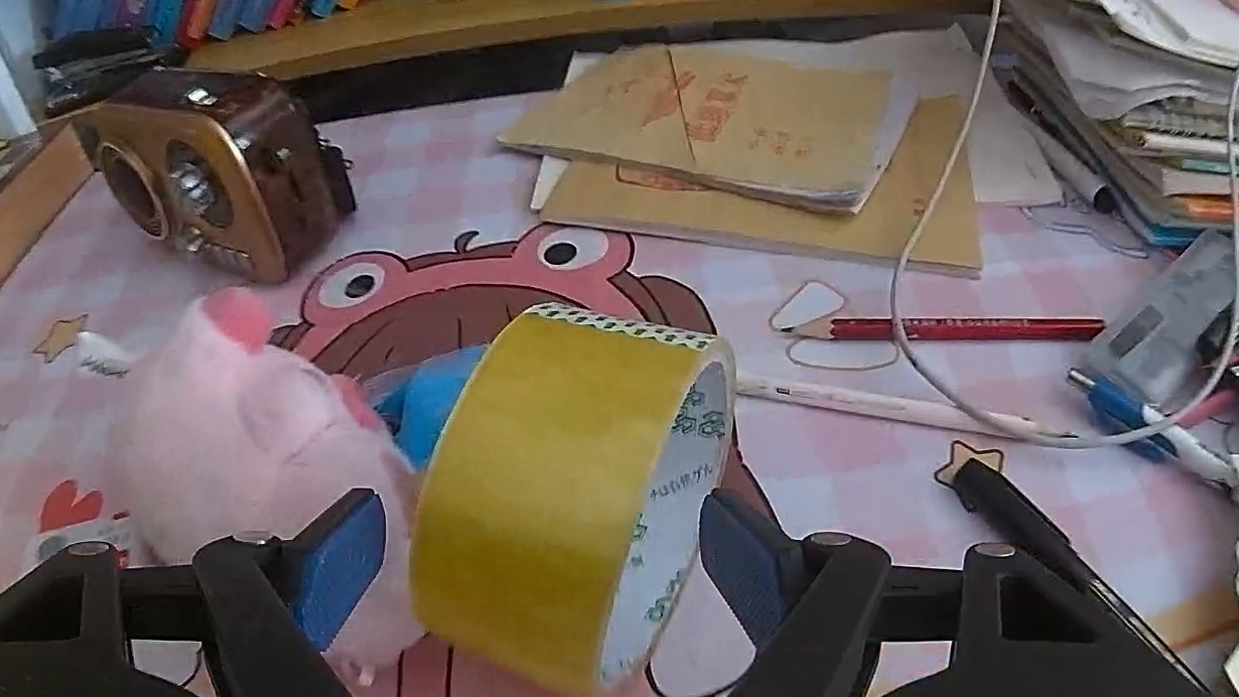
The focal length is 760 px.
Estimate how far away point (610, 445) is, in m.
0.14
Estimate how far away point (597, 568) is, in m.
0.13
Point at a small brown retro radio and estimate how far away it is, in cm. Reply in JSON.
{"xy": [222, 165], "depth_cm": 28.0}
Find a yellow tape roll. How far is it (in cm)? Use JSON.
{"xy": [579, 452], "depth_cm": 13.8}
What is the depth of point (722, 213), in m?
0.30
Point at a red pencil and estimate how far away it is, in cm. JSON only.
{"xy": [826, 329], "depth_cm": 25.2}
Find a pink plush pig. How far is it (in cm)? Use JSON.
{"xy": [233, 434], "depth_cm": 17.3}
